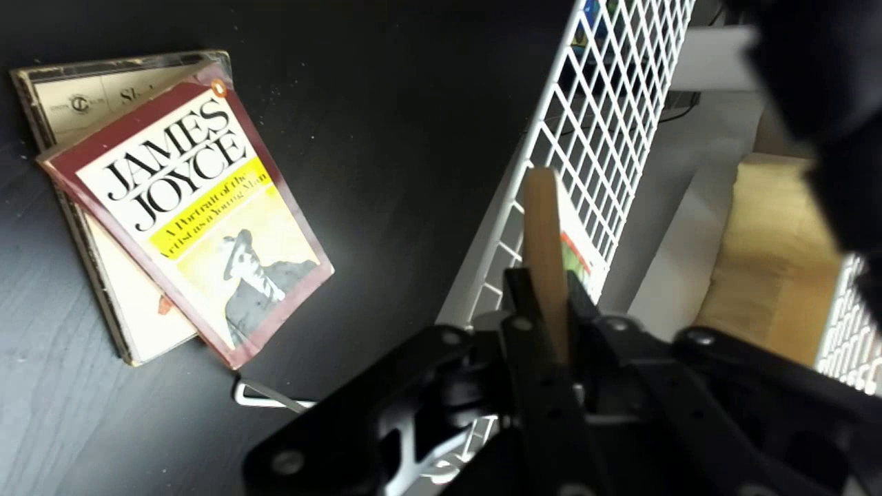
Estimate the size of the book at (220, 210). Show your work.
Actual size ≈ 17.9 cm
Edge pixels: (125, 109), (303, 300)
Apparent size = √((303 − 125)² + (300 − 109)²) = 261 px
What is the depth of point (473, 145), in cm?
61.3
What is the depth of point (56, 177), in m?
0.250
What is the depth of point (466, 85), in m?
0.573
